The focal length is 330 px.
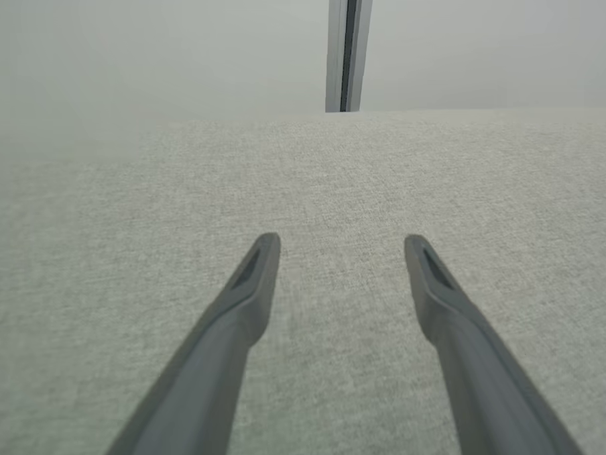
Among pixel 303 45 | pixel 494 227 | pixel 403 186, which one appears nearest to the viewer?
pixel 494 227

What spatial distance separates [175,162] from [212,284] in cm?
11.8

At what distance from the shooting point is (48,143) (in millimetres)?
271

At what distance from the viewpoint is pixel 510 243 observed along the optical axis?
0.16 m

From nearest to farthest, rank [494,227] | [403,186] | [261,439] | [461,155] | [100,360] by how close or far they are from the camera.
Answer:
[261,439], [100,360], [494,227], [403,186], [461,155]

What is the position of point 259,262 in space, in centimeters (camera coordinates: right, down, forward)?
(-1.2, 0.9, 9.3)

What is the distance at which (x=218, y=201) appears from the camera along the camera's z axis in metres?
0.19

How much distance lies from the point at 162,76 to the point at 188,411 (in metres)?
0.58

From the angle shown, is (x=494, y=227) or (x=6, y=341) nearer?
(x=6, y=341)

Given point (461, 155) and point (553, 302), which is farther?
point (461, 155)

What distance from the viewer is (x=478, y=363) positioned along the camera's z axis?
6.0 centimetres

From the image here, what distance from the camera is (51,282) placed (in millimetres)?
153

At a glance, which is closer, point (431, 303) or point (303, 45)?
point (431, 303)

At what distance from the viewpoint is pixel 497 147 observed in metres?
0.24

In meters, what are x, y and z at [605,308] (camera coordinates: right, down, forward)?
(0.133, 0.036, 0.125)

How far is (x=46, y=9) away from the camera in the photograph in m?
0.46

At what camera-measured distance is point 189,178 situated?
0.22 meters

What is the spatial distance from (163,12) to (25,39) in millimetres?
190

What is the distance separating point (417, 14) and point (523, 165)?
450mm

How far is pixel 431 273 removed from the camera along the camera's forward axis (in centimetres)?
8.2

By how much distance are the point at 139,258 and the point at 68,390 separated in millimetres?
60

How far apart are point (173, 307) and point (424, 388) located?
0.10 meters

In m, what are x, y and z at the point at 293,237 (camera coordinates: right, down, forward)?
(-0.004, 0.005, 0.168)
